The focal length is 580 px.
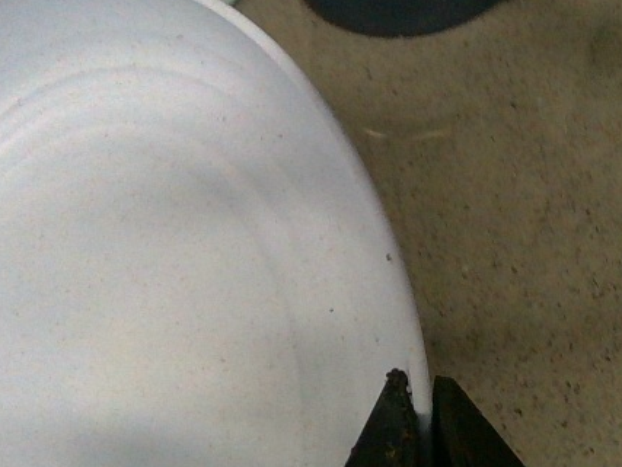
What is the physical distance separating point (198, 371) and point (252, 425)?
0.061 feet

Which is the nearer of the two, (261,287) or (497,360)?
(261,287)

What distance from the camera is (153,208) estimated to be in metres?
0.152

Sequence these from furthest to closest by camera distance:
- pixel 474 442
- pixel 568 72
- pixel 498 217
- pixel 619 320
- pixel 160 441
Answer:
pixel 568 72 → pixel 498 217 → pixel 619 320 → pixel 160 441 → pixel 474 442

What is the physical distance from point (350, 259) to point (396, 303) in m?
0.024

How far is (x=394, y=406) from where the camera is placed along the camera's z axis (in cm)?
8.6

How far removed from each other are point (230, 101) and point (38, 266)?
2.98 inches

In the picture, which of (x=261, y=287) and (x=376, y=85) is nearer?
(x=261, y=287)

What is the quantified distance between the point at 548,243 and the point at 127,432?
213 millimetres

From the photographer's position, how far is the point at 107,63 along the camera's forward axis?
0.160m

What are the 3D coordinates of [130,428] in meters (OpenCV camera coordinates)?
(-0.044, 0.048, 0.142)

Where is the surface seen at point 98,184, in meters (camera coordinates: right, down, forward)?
(-0.057, -0.013, 0.163)

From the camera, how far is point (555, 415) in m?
0.238

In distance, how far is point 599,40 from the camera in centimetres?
32.5

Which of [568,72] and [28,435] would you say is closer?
[28,435]

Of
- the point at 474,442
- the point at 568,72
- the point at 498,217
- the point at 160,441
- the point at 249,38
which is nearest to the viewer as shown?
the point at 474,442

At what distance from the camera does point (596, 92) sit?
12.19 inches

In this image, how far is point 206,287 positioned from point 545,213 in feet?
0.667

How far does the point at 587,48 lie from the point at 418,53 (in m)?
0.097

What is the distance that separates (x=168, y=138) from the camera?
15.3 centimetres

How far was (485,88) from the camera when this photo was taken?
32.7 centimetres

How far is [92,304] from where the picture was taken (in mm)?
155

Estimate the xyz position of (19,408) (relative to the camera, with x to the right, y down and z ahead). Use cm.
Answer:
(-7.9, 4.8, 16.2)
